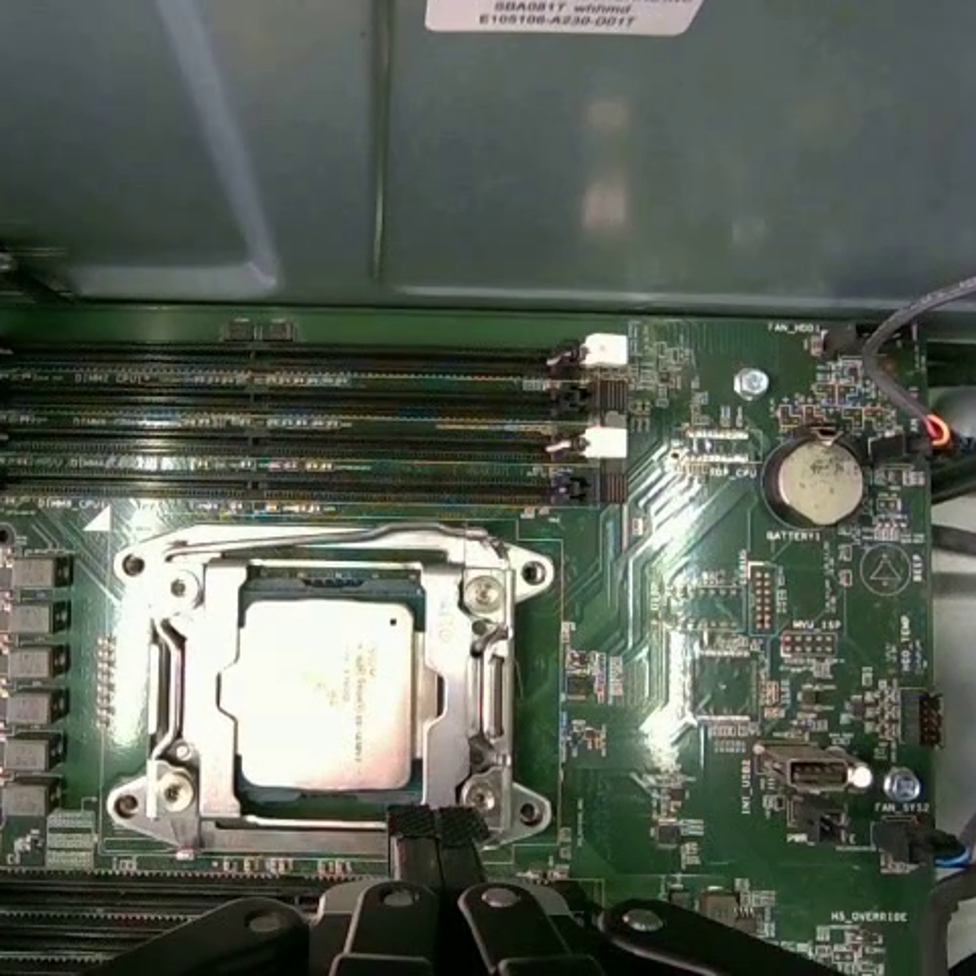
Q1. Keeping the cpu cover at (480, 682) where it is, which way must the green motherboard at (700, 613) be moved to reach it, right or left? Answer in JSON.
A1. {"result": "left"}

Q2. Which direction, right or left, gets the coin battery over to the cpu cover at (480, 682)? Answer in JSON.
A2. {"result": "left"}

Q3. is the coin battery less than 2 inches across
Answer in JSON.
A3. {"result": true}

Q4. Assuming the cpu cover at (480, 682) stays put, should the coin battery be carried down or up in the picture to reach it? Answer in JSON.
A4. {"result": "down"}

